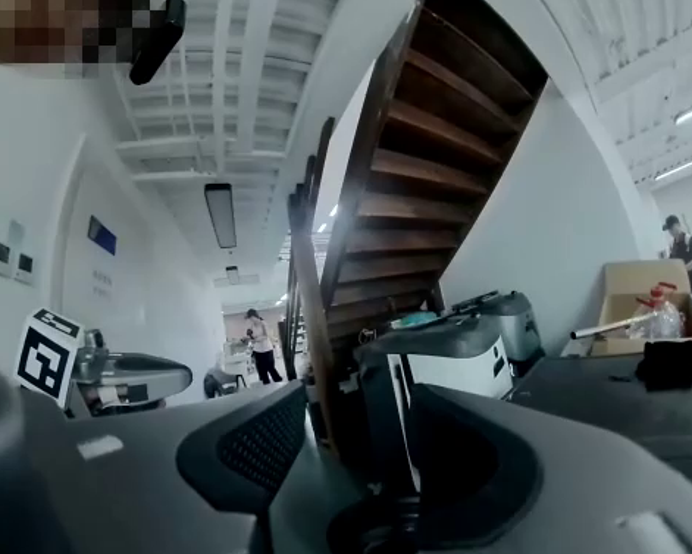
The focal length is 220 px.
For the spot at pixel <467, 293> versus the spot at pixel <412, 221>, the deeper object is the spot at pixel <467, 293>.
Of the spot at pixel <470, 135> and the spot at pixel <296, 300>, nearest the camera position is the spot at pixel <470, 135>.
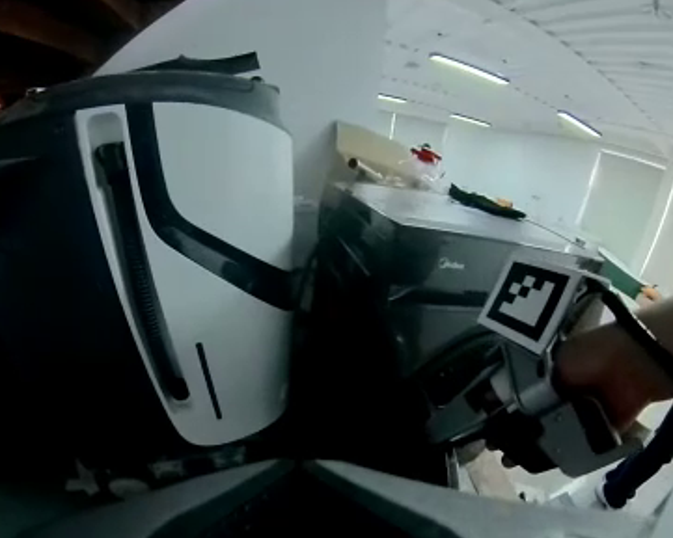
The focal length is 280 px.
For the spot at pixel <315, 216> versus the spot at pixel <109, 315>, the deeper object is the spot at pixel <315, 216>.
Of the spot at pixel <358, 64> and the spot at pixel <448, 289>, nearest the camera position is the spot at pixel <448, 289>.
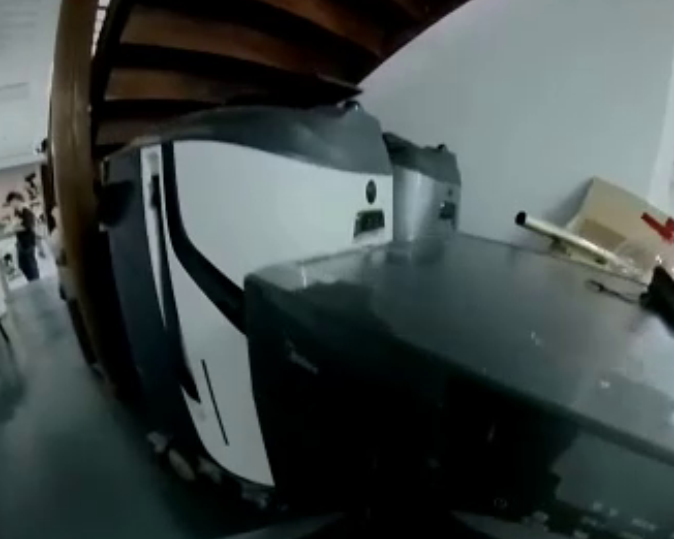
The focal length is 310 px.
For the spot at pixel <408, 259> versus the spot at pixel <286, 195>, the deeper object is the spot at pixel <286, 195>.
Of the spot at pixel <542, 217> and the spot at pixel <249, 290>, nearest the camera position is the spot at pixel <249, 290>.
